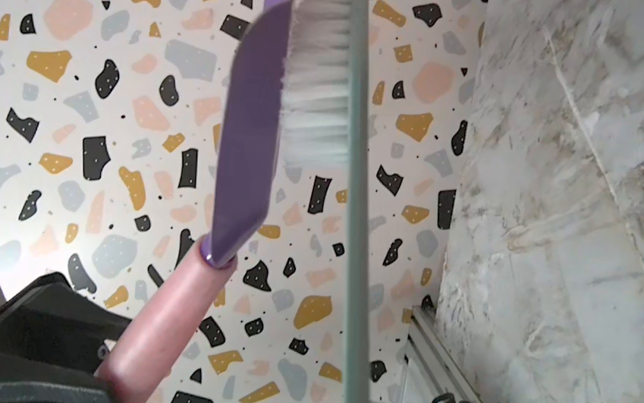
farther target (the brush at (328,61), the surface at (119,96)):
The surface at (119,96).
the surface at (159,346) camera depth:
8 inches.
the surface at (460,244) camera depth:
25 inches.
distance from the surface at (159,346) to the surface at (460,244):
19 inches.
greater camera distance (the surface at (3,152), the surface at (112,329)):
The surface at (3,152).
less depth (the surface at (288,140) vs the surface at (626,11)):
The surface at (288,140).
